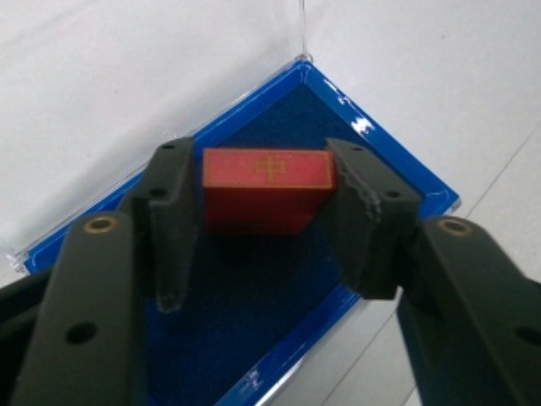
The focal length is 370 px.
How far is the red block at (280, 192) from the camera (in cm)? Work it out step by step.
True size: about 2.9 cm
Edge pixels: (203, 192), (332, 192)
Size in pixels = 332 - 203 = 129 px
Distance from the camera = focal length * true size / size in pixels = 370 * 2.9 / 129 = 8.3 cm
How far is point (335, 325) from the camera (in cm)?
13.1
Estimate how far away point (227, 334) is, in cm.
11.6
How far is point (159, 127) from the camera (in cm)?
15.8
